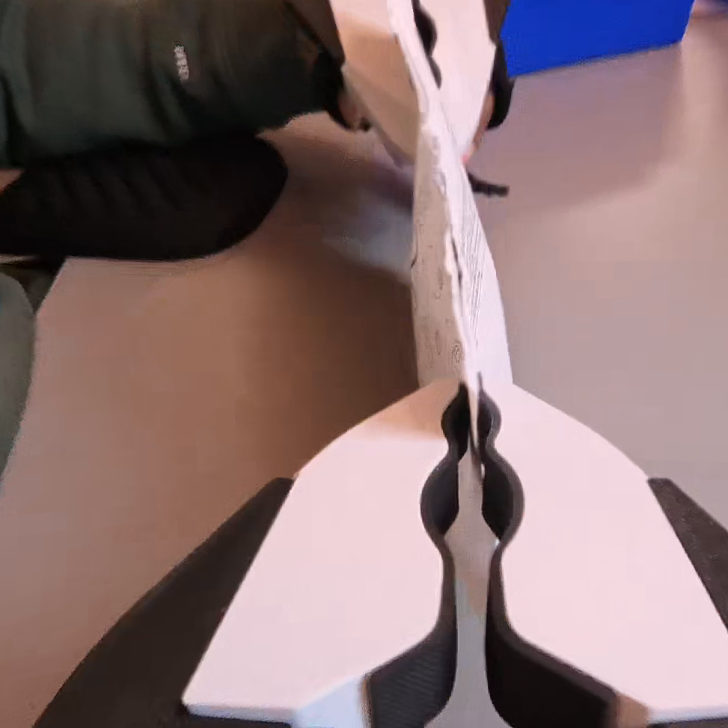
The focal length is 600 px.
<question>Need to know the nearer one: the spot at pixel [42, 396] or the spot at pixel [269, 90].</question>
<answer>the spot at pixel [42, 396]</answer>
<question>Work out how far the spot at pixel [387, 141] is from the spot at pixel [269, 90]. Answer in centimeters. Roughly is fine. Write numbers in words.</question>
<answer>eighteen centimetres</answer>
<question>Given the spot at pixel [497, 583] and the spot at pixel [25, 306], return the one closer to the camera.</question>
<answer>the spot at pixel [497, 583]</answer>
